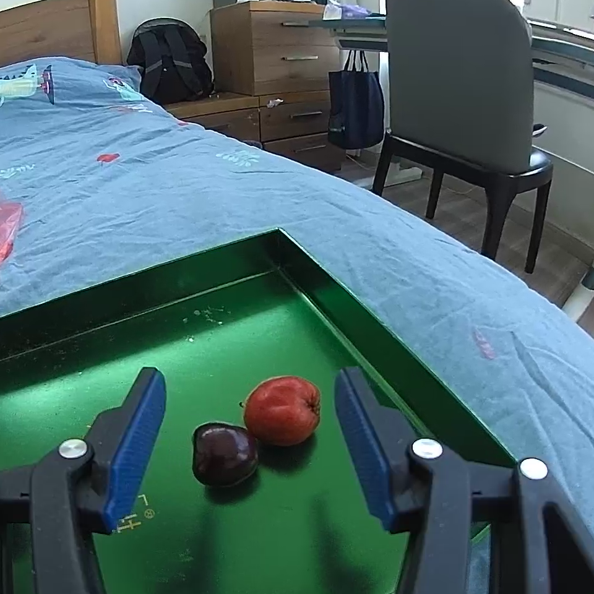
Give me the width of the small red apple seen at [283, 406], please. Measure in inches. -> It's about 1.3 inches across.
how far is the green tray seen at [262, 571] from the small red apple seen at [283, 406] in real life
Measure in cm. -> I get 7.1 centimetres.
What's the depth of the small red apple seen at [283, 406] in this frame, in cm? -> I'd estimate 15.1 centimetres.
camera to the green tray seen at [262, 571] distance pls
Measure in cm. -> 11.7 centimetres, roughly.
